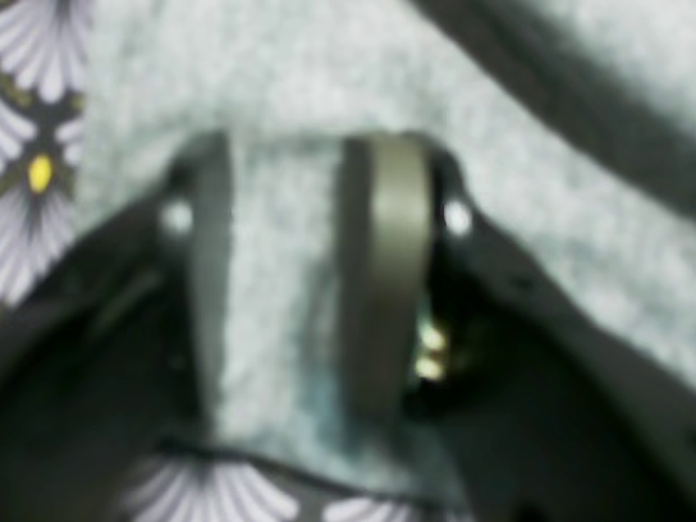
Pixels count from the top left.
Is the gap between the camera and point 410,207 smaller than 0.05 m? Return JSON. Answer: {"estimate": false}
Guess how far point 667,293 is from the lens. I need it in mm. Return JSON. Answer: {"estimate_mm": 114}
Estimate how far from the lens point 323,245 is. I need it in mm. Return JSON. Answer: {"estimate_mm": 116}
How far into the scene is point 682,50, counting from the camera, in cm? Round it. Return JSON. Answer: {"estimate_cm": 11}
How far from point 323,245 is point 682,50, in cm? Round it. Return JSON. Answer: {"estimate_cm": 6}
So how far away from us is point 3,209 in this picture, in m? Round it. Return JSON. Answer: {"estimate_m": 0.12}
